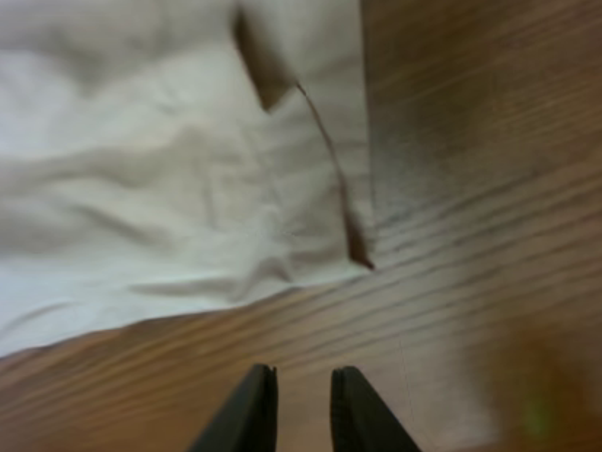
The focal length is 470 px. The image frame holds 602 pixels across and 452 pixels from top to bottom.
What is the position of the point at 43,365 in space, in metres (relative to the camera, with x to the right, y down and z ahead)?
(-0.153, 0.083, 0.281)

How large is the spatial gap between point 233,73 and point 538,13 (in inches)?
4.18

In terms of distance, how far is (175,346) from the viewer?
0.258 metres

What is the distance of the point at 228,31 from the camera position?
164 millimetres

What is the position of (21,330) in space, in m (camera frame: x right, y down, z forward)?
(-0.157, 0.058, 0.264)

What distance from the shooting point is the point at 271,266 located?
0.729ft

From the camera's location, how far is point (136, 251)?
0.226 meters

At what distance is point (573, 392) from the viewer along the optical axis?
24.3 cm

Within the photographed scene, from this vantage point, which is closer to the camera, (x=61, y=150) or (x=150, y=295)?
(x=61, y=150)

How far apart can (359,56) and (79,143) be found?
121 mm

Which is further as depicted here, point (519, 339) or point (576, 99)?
point (519, 339)

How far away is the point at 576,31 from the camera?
0.156 m

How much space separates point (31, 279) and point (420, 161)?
0.663ft

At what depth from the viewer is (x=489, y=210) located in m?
0.195

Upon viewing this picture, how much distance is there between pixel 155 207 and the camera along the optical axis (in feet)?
0.697

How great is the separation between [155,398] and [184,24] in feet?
0.713

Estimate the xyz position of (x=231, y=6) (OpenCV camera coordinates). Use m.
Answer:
(-0.024, -0.076, 0.162)

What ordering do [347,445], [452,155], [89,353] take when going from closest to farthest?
[347,445] → [452,155] → [89,353]

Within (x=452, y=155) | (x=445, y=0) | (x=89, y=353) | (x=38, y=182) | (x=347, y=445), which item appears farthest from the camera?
(x=89, y=353)

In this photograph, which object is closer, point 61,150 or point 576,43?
point 576,43

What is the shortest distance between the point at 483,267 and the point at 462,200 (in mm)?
36

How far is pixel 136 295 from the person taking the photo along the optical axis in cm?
24.0

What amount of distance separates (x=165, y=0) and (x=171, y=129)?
0.047m
